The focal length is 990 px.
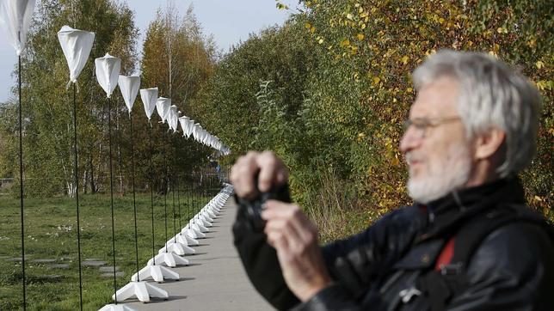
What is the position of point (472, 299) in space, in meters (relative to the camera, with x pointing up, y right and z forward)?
(-0.30, 0.41, 2.09)

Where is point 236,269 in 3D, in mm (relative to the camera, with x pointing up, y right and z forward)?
(-1782, -625, 15484)

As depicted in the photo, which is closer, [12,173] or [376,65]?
[376,65]

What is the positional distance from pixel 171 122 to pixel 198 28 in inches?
1981

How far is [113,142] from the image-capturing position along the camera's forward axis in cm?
5297

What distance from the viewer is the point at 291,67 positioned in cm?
4100

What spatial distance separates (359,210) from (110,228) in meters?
11.2

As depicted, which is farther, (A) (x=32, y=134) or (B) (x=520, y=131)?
(A) (x=32, y=134)

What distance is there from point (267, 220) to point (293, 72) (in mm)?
38351

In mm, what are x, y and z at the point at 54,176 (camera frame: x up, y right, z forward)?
(-1118, -11795, 52531)

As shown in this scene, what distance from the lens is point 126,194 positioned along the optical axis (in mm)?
54094

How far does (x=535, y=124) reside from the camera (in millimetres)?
2332

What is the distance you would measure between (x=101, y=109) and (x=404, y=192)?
1784 inches

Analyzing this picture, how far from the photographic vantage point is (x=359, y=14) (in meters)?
9.77

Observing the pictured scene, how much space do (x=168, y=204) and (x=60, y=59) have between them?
13.4m

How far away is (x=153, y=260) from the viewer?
1461 cm

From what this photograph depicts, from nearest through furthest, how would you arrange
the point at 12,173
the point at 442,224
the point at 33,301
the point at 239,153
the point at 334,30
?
the point at 442,224, the point at 33,301, the point at 334,30, the point at 239,153, the point at 12,173

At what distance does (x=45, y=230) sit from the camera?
2558 cm

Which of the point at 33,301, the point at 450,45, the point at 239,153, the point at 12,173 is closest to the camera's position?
the point at 450,45

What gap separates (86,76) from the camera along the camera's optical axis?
51.0 m

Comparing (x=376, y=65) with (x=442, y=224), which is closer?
(x=442, y=224)

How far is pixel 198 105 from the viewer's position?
62.5 m

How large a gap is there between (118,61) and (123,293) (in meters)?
3.04
